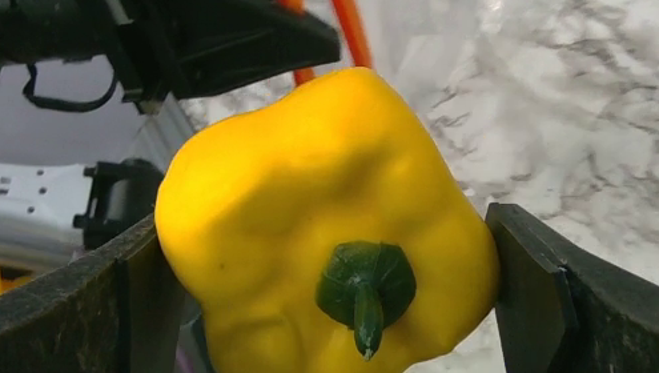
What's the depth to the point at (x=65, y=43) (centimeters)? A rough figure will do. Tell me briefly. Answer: It's 27 cm away.
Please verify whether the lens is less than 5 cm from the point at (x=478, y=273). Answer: no
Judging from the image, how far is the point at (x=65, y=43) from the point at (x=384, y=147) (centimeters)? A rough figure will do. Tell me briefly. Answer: About 22 cm, straight-line.
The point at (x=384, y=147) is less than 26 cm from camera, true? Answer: yes
